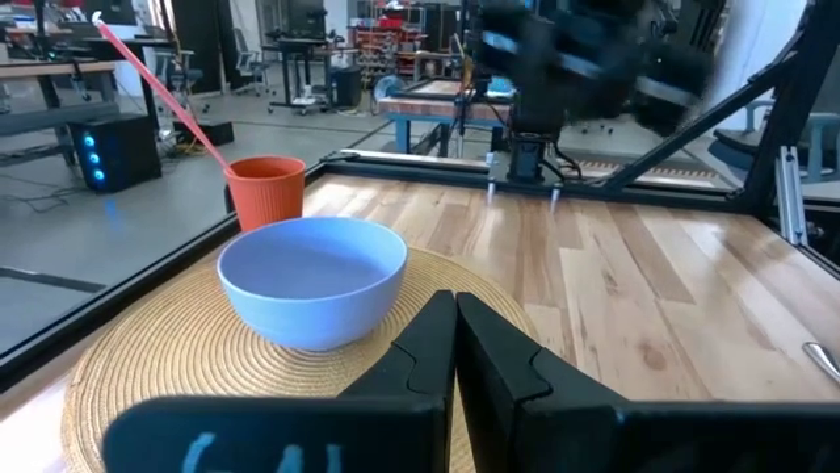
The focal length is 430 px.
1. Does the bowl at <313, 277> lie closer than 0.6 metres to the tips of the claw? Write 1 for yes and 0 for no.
1
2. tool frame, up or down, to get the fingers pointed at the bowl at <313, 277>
down
